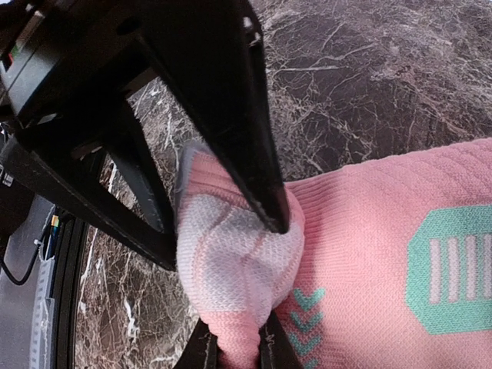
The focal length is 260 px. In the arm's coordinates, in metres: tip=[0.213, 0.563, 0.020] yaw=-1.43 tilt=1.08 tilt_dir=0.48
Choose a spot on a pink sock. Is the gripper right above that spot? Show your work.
Pink sock: pixel (390, 291)
Where the gripper would land: (258, 319)
Offset right in the picture ≈ 0.056 m
Offset up in the picture ≈ 0.003 m
Picture right, in the arm's axes = (cos(yaw), sin(yaw)) = (cos(-1.43), sin(-1.43)) = (0.140, -0.990)
Picture up, in the arm's axes = (-sin(yaw), cos(yaw)) = (0.990, 0.140)
Move = offset right × picture right + offset up × picture up = 0.056 × (0.140, -0.990) + 0.003 × (0.990, 0.140) = (0.011, -0.055) m
Target = tip + move = (0.213, 0.563) + (0.011, -0.055) = (0.224, 0.508) m
Distance to move = √(0.011² + (-0.055)²) = 0.056 m
Lined up (within 0.02 m)? 0.056 ≥ 0.02, so no
